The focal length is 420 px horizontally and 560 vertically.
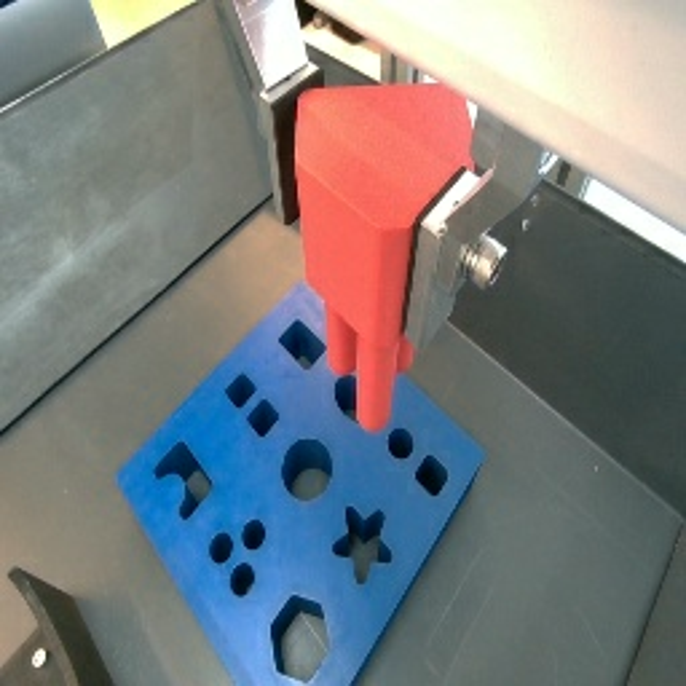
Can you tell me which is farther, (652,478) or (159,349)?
(159,349)

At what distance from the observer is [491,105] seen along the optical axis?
7.1 centimetres

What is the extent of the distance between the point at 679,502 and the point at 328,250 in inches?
16.08

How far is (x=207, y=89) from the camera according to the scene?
21.49 inches

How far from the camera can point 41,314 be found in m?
0.454

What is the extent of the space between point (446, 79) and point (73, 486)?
0.457m

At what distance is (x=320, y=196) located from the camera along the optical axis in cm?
11.9

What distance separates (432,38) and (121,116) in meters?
0.526

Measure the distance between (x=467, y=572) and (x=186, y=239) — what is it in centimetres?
42.7

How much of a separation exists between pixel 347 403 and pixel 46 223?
1.188ft

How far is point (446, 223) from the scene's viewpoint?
0.103 m

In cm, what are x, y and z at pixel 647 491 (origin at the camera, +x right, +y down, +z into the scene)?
(28.7, 10.3, 38.1)

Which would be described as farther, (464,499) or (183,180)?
(183,180)

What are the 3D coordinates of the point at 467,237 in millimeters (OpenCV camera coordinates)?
(34, -20, 106)

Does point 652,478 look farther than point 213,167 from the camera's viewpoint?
No

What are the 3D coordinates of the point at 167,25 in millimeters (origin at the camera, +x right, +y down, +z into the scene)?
(-209, -296, 515)

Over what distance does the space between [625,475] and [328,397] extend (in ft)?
0.932

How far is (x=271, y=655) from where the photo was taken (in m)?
0.293

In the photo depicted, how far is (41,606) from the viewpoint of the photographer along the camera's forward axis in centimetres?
30.4

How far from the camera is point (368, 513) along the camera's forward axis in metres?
0.334

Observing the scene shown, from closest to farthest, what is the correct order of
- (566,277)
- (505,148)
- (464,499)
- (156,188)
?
(505,148) < (566,277) < (464,499) < (156,188)

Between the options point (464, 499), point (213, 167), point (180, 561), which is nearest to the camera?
point (180, 561)

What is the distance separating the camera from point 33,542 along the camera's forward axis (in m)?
0.386
